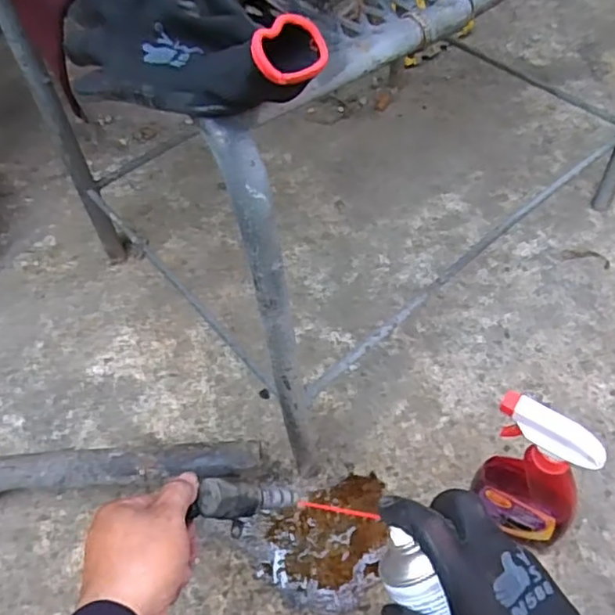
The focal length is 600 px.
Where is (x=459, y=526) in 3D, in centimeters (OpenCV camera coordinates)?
(9.9, 14.2, 39.2)

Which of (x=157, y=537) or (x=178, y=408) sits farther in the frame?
(x=178, y=408)

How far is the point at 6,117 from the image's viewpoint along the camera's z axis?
3.736 feet

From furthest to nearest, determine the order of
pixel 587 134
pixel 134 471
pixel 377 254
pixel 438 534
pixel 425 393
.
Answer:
pixel 587 134 > pixel 377 254 > pixel 425 393 > pixel 134 471 > pixel 438 534

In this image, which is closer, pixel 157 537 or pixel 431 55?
pixel 157 537

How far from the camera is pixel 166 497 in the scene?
1.353 ft

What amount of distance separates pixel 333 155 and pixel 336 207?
0.12 m

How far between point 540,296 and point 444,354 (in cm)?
16.7

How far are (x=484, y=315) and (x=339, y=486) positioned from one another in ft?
1.01

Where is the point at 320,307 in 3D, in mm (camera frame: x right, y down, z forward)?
(18, -1, 849)

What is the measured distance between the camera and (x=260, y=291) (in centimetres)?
45.5

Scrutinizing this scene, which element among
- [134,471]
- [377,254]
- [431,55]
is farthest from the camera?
[431,55]

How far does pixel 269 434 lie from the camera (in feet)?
2.44

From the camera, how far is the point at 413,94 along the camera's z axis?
1.11 meters

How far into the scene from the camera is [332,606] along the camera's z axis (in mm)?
628

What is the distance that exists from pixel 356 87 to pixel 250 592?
885 millimetres

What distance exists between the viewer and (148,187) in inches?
39.04

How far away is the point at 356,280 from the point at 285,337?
0.39 meters

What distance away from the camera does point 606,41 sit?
3.907ft

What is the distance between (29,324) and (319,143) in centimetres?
55.2

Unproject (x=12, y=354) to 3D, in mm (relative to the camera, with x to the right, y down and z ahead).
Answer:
(-401, 65, 822)

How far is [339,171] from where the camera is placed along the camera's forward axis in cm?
100.2
